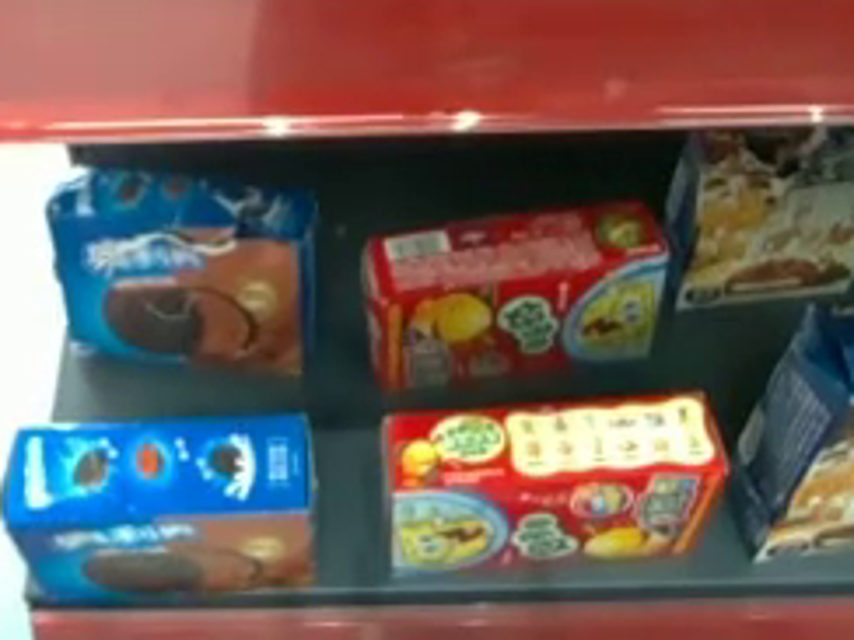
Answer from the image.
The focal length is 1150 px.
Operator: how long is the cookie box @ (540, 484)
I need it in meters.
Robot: 0.146 m.
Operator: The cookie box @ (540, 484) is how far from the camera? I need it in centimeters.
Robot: 49.8 cm.
